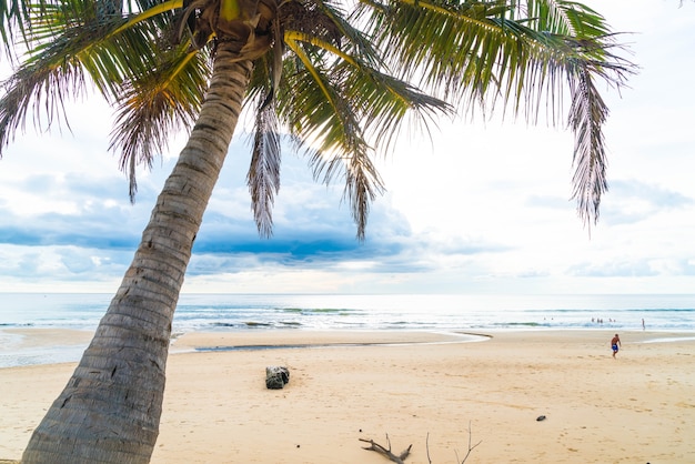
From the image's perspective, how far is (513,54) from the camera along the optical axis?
375 centimetres

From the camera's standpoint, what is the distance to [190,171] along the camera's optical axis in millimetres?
2902

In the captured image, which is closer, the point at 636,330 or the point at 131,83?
the point at 131,83

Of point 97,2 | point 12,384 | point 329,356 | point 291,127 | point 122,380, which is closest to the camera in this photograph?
point 122,380

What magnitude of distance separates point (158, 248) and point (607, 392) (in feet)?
32.7

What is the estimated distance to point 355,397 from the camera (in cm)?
858

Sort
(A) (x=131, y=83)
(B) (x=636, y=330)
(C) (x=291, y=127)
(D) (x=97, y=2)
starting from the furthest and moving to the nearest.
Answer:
(B) (x=636, y=330) > (C) (x=291, y=127) > (A) (x=131, y=83) > (D) (x=97, y=2)

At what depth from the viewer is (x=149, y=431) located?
2.25m

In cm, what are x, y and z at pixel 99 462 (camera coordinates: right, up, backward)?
(-114, -106, -203)

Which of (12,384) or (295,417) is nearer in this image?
(295,417)

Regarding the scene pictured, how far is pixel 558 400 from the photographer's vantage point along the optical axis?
8.52 metres

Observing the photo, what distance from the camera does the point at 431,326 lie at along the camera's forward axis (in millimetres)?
37250

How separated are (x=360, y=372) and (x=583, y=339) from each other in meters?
19.0

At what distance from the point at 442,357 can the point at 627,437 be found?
9705 mm

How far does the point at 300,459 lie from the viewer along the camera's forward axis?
199 inches

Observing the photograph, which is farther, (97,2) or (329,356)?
(329,356)

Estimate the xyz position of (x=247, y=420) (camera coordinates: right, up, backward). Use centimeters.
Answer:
(-155, -291, -683)

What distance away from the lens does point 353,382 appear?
10.3 m

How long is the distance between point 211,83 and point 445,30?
2.07 meters

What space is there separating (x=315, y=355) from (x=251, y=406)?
29.7ft

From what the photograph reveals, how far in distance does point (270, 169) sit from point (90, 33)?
3415 millimetres

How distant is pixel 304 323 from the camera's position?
39938 mm

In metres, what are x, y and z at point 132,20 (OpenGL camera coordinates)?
(-1.87, 1.84, -3.84)
